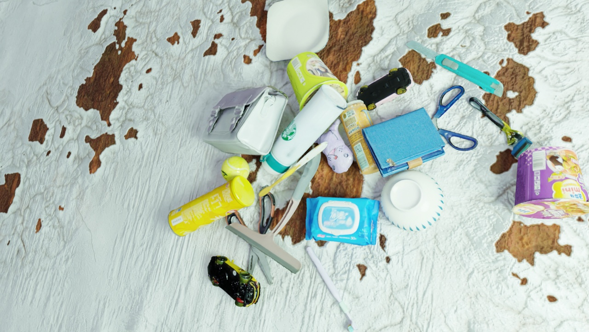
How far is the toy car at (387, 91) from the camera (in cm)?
88.0
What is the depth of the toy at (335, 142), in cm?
89.2
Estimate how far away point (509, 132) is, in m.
0.766
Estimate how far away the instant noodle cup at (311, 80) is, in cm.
92.3
